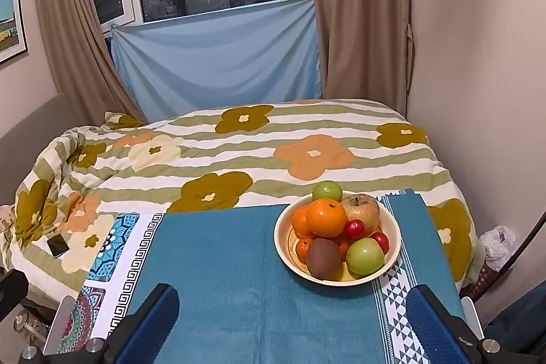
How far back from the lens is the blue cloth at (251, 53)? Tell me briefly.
139.7 cm, roughly.
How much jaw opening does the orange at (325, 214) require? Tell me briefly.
Best guess: 5.8 cm.
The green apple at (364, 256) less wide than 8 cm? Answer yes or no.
yes
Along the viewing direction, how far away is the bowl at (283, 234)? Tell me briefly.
Roughly 43.9 cm.
